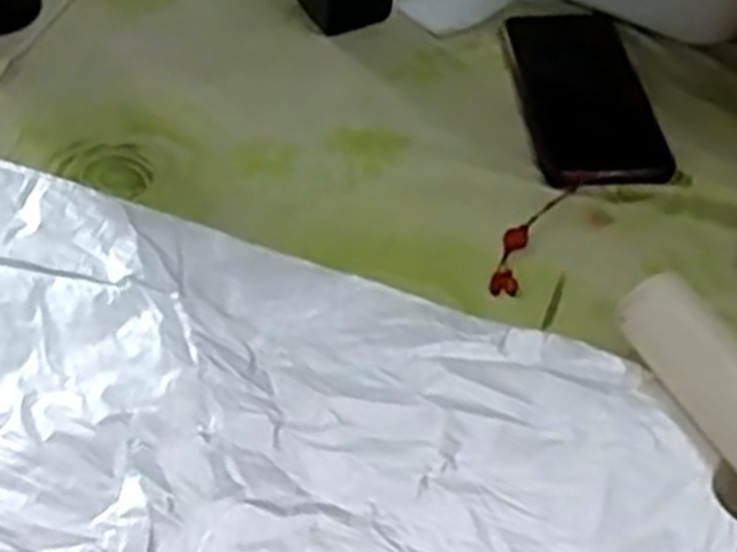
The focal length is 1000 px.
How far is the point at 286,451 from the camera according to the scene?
1.503ft

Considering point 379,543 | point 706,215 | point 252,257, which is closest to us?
point 379,543

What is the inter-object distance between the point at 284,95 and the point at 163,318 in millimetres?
216

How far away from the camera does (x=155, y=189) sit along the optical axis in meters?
0.603

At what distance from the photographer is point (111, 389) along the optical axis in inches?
18.65

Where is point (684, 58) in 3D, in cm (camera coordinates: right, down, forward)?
(21.0, -14.4, 70.9)

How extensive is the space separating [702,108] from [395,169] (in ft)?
0.702

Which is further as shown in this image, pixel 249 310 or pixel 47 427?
pixel 249 310

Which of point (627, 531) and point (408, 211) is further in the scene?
point (408, 211)

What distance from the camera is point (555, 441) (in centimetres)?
47.1

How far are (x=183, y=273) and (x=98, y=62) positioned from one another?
225 millimetres

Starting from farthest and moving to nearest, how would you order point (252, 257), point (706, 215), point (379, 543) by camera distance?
1. point (706, 215)
2. point (252, 257)
3. point (379, 543)

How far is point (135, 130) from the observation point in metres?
0.634

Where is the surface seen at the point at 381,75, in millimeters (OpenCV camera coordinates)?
(8, -132, 684)

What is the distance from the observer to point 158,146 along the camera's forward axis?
628 mm

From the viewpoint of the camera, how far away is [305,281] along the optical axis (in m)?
0.535

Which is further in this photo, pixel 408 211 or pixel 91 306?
pixel 408 211

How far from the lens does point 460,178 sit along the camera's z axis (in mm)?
613

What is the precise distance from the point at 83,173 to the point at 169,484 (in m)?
0.246

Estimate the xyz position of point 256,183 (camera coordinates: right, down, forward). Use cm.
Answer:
(-6.8, -5.5, 60.5)

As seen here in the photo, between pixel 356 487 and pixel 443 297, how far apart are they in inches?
5.68

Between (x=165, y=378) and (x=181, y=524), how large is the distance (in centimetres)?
8.1

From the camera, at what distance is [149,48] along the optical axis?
69.1cm
